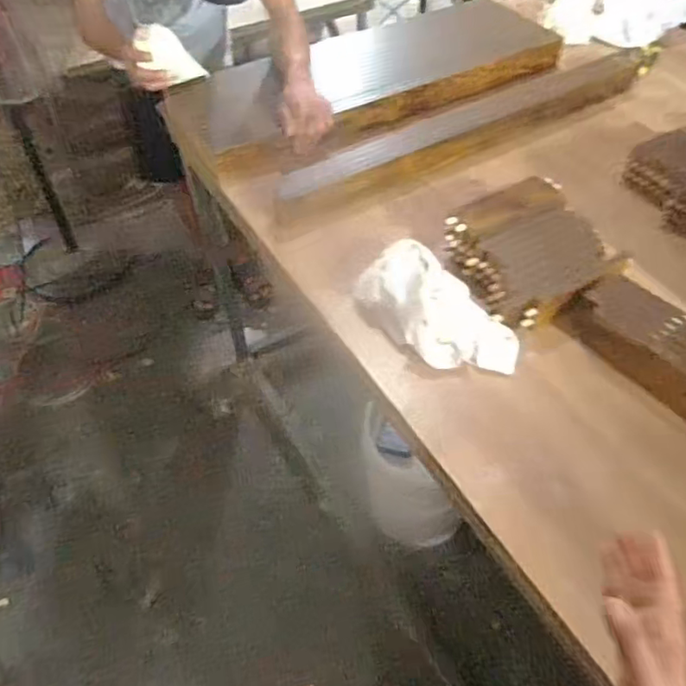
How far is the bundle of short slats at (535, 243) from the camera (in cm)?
86.4
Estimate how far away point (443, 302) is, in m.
0.761
